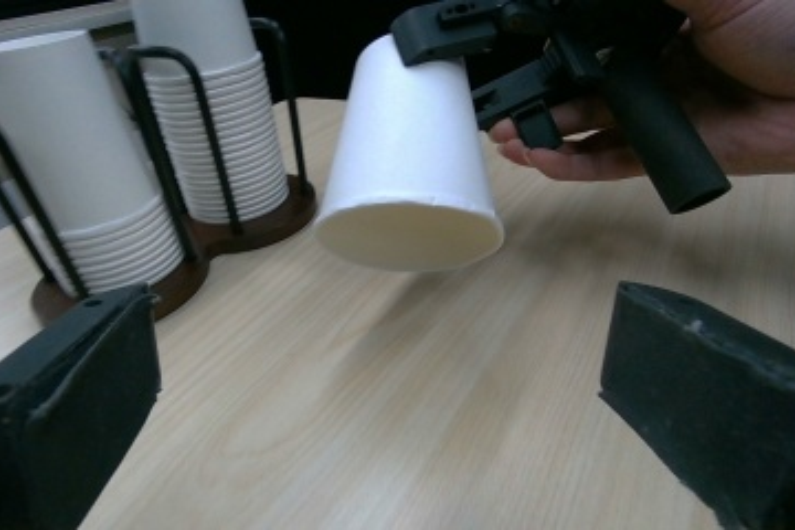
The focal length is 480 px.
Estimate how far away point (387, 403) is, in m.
0.202
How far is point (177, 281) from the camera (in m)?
0.280
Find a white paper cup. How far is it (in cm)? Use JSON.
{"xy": [409, 217], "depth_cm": 17.8}
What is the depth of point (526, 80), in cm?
25.6
